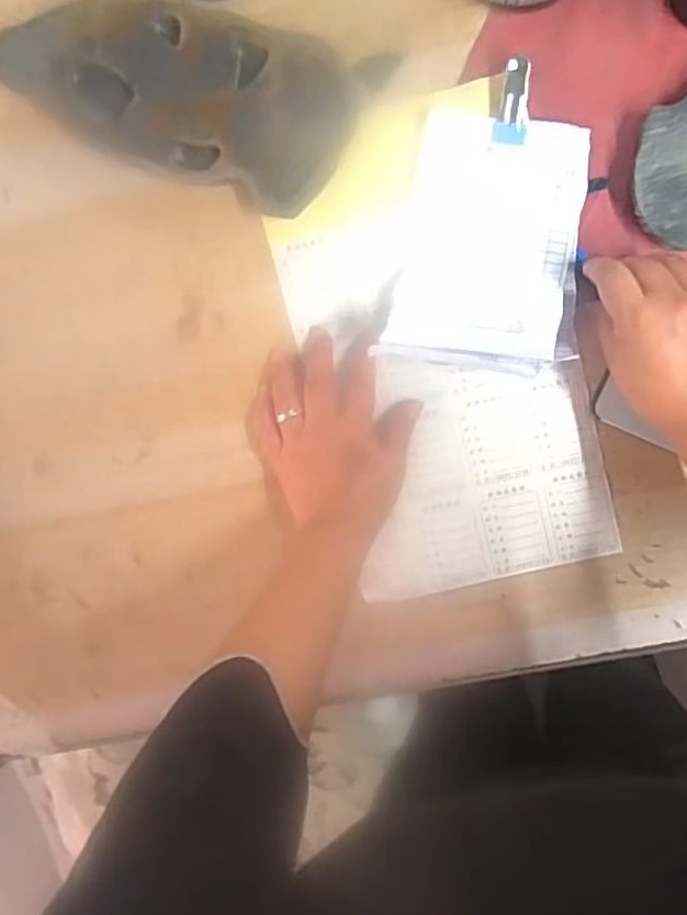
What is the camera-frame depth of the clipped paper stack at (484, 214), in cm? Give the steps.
Edge pixels: (516, 58), (473, 364)
Real span parallel to the image plane ≈ 21.4 cm
Span in the image = √((516 - 473)² + (364 - 58)²) = 309 px
Focal length ≈ 700 px
Distance = focal length × real span / span in the image = 700 × 21.4 / 309 = 48.5 cm
